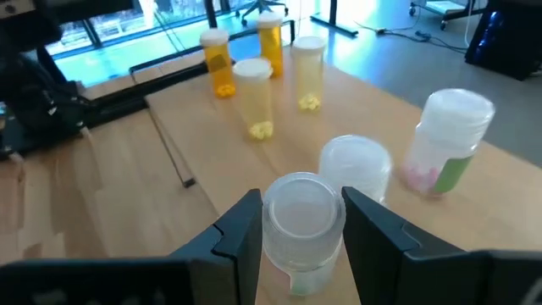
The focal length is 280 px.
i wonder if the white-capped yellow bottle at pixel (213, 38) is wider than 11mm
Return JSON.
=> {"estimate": true}
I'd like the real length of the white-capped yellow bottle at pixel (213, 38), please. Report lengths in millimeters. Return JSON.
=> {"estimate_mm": 63}
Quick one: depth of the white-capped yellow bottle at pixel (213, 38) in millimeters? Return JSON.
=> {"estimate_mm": 238}
